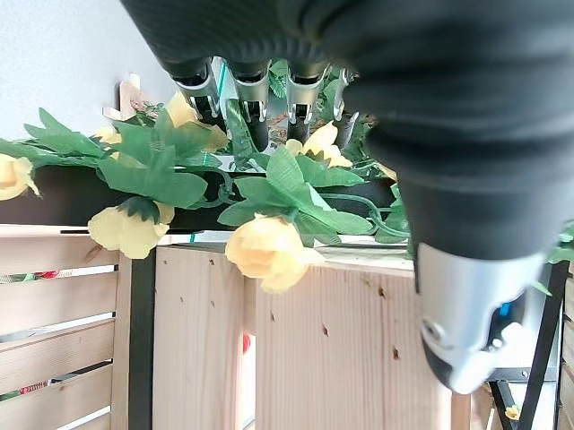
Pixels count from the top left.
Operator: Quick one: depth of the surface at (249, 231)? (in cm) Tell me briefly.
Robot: It's 15.2 cm away.
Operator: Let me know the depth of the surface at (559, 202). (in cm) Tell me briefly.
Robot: Estimated at 5.7 cm.
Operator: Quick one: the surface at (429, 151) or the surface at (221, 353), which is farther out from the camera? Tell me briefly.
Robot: It would be the surface at (221, 353).
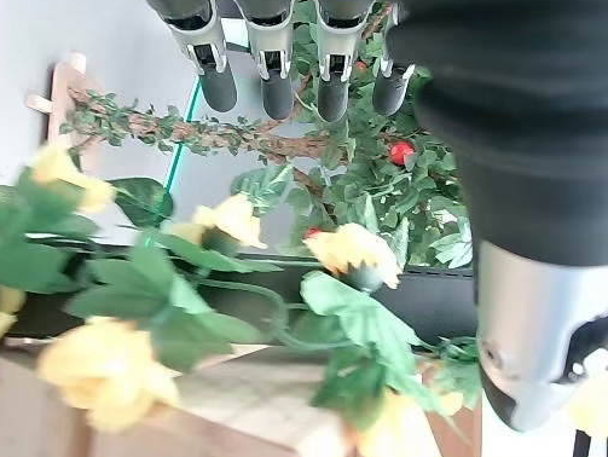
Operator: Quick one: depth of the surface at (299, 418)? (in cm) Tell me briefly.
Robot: It's 12.2 cm away.
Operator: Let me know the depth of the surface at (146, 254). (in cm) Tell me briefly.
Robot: Estimated at 13.5 cm.
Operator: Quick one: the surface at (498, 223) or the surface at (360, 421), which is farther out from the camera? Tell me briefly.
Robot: It would be the surface at (360, 421).
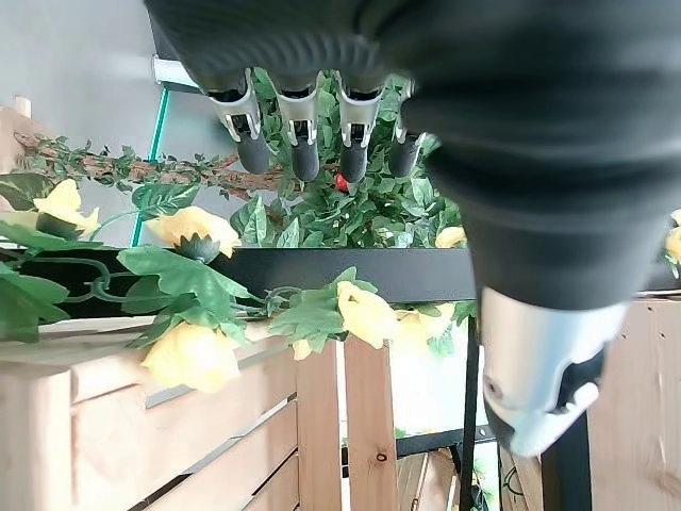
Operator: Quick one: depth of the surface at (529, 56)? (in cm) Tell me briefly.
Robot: It's 4.5 cm away.
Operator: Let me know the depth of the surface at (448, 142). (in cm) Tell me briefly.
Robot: Estimated at 6.1 cm.
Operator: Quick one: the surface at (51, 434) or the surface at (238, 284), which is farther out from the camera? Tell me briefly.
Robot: It would be the surface at (238, 284).
